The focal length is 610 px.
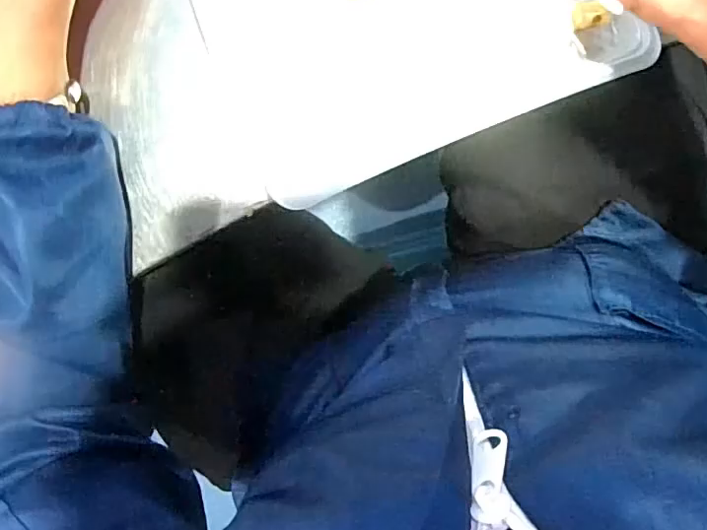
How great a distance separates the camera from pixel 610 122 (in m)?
0.373

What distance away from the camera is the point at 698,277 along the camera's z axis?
0.381 meters

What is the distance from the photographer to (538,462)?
157 millimetres

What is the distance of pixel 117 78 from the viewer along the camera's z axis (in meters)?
0.302

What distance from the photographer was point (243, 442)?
0.345 m

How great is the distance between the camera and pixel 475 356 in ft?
0.749
